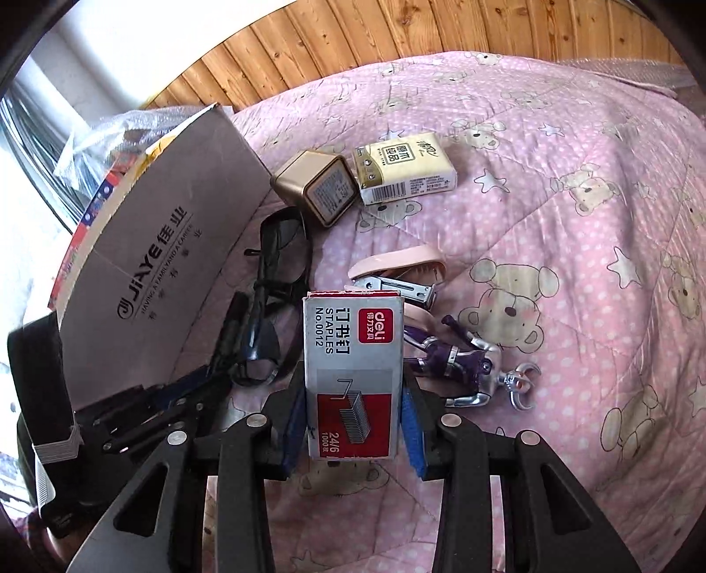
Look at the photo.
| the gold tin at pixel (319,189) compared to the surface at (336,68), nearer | the gold tin at pixel (319,189) |
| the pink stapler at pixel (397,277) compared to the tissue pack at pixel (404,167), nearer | the pink stapler |
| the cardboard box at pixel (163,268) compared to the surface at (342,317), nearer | the surface at (342,317) |
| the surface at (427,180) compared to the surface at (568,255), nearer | the surface at (568,255) |
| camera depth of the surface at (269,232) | 20.9 cm |
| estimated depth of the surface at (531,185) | 16.7 cm |
